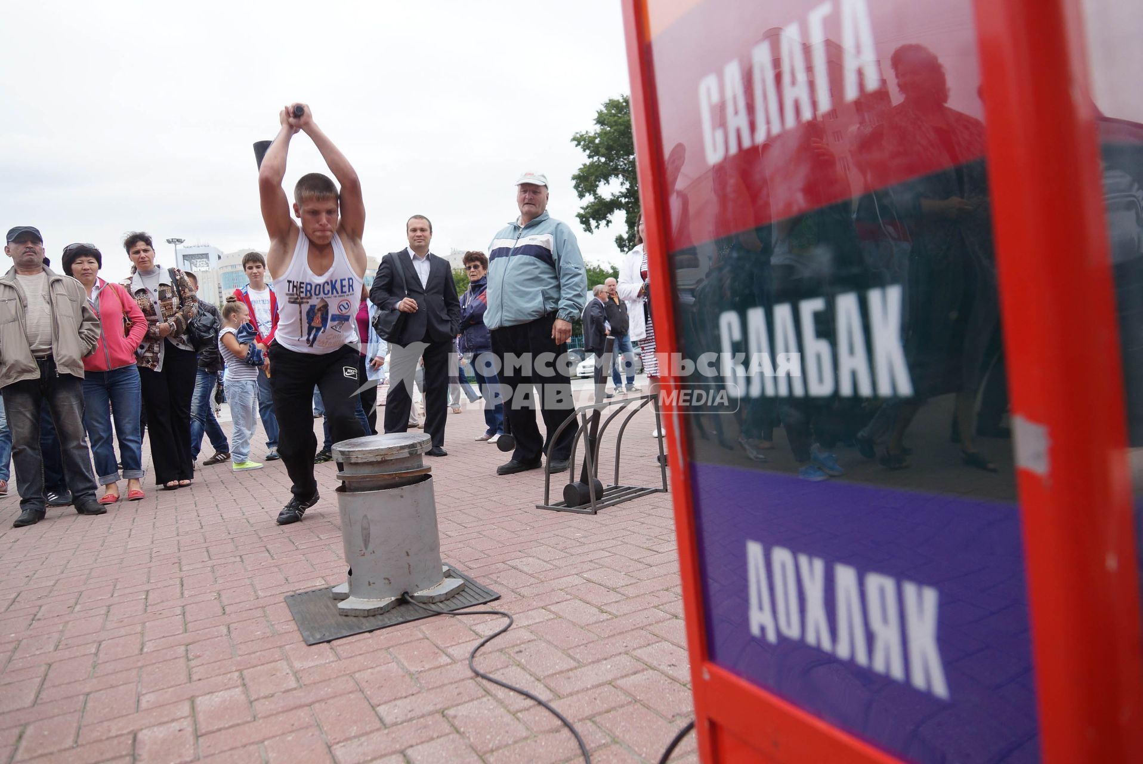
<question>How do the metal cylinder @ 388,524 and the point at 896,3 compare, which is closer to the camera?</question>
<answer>The point at 896,3 is nearer the lens.</answer>
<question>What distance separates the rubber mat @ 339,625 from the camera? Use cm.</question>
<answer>It's about 387.2 centimeters away.</answer>
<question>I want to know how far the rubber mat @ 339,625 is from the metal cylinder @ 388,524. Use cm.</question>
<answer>40.9 centimeters</answer>
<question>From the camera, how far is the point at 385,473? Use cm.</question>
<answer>Estimated at 396.1 centimeters.</answer>
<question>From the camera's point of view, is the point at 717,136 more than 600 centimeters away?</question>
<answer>no</answer>
